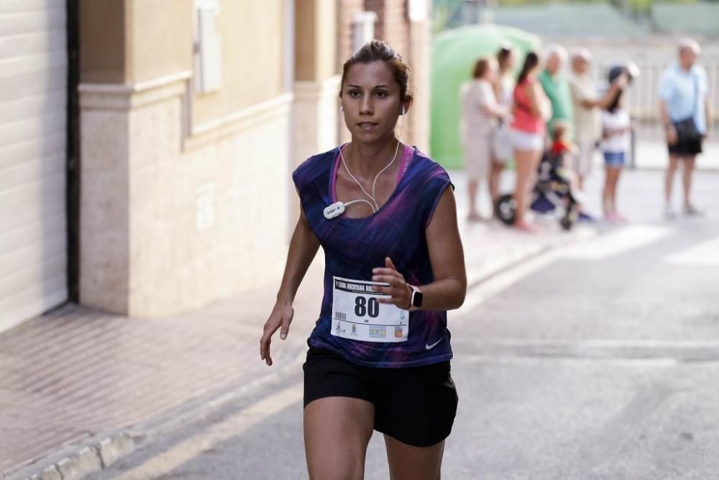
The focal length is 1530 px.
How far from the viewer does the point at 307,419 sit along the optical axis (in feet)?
15.7

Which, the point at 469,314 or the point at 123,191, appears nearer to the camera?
the point at 123,191

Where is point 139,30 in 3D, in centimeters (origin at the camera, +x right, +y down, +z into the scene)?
(-147, -140, 1022)

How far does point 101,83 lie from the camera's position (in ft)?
33.3

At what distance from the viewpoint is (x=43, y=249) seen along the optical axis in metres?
10.2

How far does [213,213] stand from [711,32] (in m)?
32.1

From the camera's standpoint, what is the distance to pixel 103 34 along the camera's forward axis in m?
10.1

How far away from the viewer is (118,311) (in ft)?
34.3

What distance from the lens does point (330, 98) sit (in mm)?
15281

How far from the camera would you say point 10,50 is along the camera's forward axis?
9500 mm

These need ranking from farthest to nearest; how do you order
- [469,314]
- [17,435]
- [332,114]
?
1. [332,114]
2. [469,314]
3. [17,435]

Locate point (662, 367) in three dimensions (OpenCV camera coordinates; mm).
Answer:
(1964, 825, 9922)

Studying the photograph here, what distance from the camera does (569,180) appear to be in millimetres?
16781

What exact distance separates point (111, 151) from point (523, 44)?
599 inches

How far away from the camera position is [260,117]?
43.7 feet

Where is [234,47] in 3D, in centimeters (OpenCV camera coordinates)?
(-104, -161, 1277)

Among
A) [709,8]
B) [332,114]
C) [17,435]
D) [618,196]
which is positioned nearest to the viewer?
[17,435]

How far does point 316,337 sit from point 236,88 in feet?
26.5

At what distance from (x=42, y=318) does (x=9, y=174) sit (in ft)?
3.46

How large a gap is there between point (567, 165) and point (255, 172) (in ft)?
16.1

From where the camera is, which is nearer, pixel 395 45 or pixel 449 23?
pixel 395 45

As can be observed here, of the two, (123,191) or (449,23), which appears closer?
(123,191)

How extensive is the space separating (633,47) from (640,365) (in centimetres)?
2841
